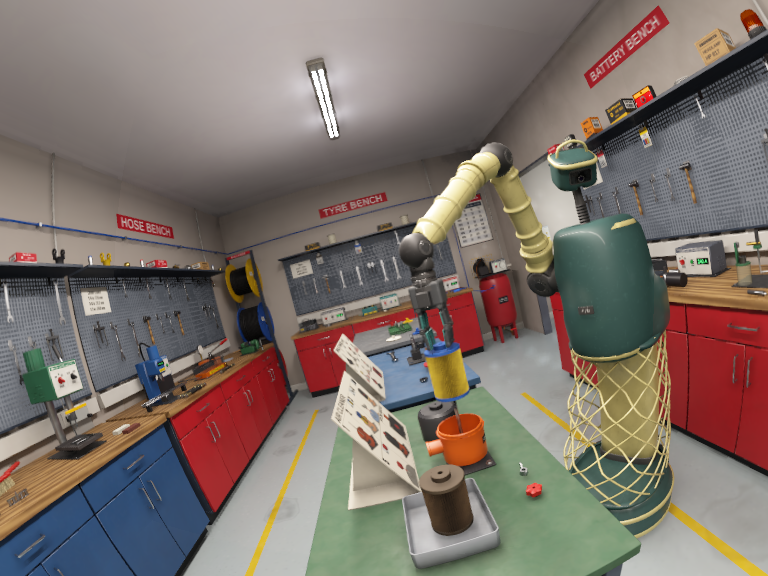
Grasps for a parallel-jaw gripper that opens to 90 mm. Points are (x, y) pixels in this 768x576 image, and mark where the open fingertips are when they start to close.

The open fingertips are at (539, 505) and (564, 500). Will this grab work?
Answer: No

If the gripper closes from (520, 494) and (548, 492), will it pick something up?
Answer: Yes

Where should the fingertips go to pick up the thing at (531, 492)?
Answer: [[522, 495], [546, 491]]

